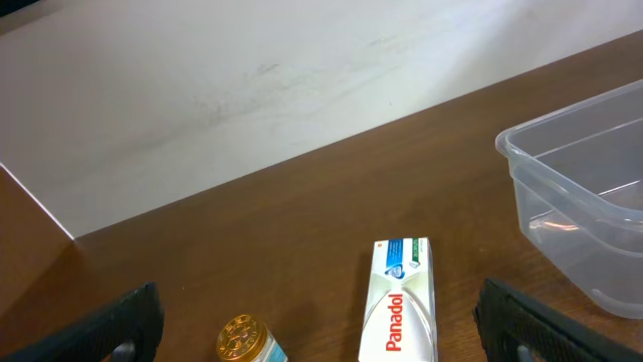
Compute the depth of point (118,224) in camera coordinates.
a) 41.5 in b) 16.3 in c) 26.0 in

c) 26.0 in

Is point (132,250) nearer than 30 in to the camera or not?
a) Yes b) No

a) Yes

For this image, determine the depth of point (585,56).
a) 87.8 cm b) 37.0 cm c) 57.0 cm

c) 57.0 cm

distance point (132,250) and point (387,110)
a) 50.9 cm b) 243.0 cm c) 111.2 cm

a) 50.9 cm

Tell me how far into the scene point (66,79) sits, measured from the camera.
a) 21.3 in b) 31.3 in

a) 21.3 in

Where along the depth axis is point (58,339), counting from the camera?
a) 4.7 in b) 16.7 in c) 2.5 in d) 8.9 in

c) 2.5 in

